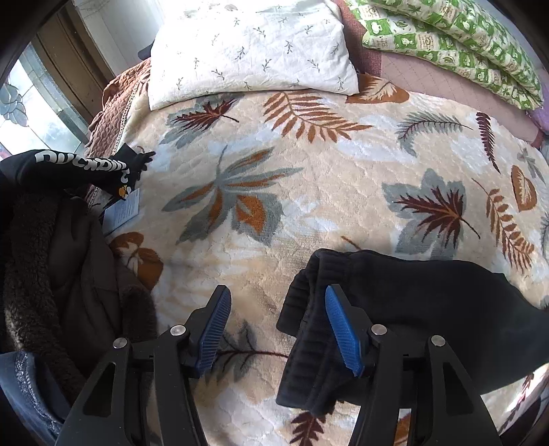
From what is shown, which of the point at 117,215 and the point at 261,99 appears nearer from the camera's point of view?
the point at 117,215

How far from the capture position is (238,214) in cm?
22.9

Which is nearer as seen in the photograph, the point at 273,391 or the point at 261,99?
the point at 273,391

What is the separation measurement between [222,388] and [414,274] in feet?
0.677

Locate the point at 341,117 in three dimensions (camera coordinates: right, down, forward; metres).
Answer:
(0.099, -0.183, 0.284)

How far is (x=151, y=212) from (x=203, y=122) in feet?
0.580

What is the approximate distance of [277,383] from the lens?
15.8cm

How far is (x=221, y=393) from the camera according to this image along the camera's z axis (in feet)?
0.512

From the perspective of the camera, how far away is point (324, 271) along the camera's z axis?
15.7 cm

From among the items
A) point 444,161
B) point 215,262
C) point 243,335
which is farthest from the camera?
point 444,161

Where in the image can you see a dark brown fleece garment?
(69, 274)

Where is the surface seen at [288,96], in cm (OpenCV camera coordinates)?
(1.8, -23.5, 30.4)

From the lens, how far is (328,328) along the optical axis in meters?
0.137

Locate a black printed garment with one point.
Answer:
[79,168]

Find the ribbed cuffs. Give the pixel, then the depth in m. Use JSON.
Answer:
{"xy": [309, 343], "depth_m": 0.134}

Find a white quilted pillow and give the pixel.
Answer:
[250, 48]

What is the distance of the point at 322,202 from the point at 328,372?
170 millimetres

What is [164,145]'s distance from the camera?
1.005ft

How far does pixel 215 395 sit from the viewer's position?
155 mm

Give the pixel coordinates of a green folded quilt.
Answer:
(456, 38)

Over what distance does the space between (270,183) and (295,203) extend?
0.132 ft

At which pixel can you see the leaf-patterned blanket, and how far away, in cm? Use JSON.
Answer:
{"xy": [275, 192], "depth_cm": 23.7}

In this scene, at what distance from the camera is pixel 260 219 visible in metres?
0.222
